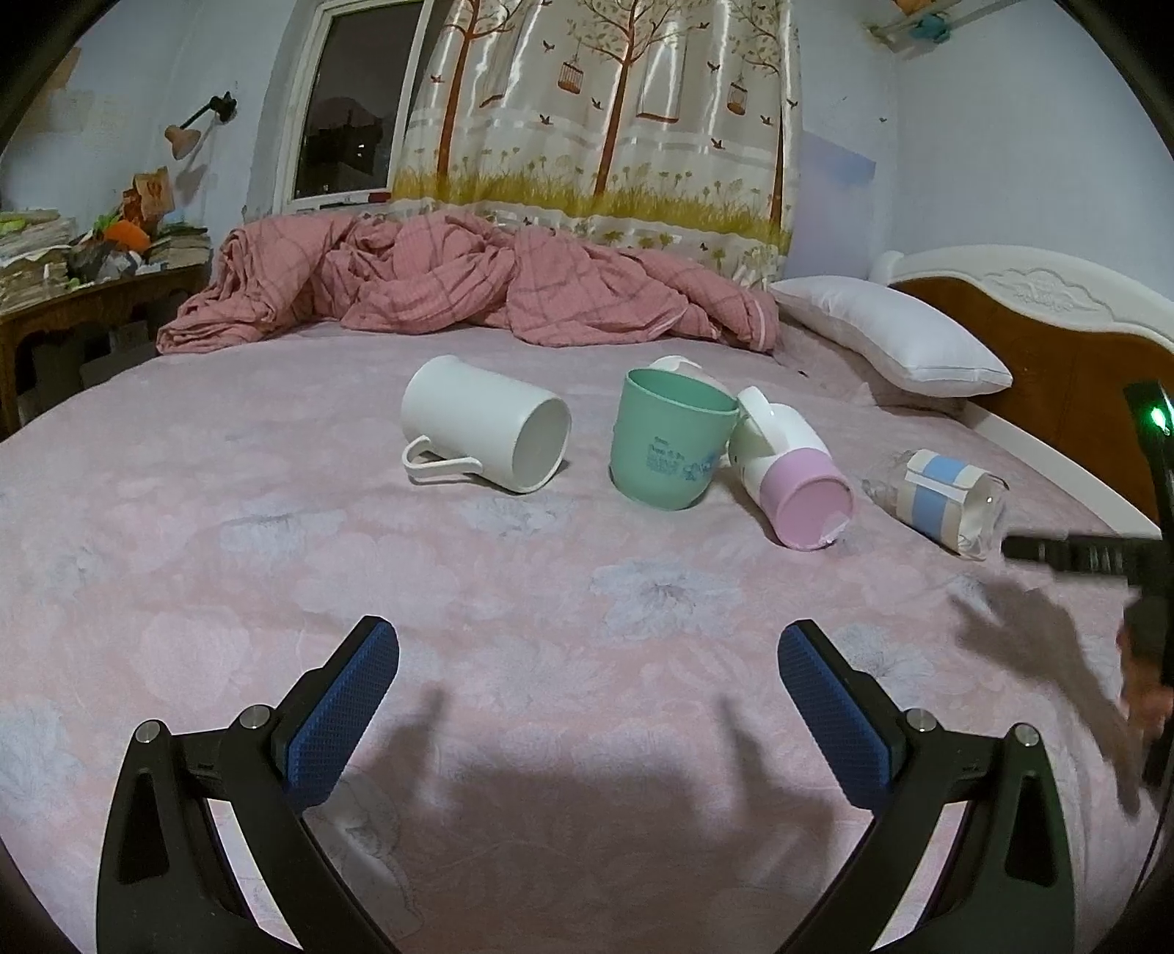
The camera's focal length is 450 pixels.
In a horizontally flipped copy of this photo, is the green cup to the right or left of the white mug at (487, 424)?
Left.
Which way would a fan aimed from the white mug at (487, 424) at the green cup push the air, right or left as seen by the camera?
Right.
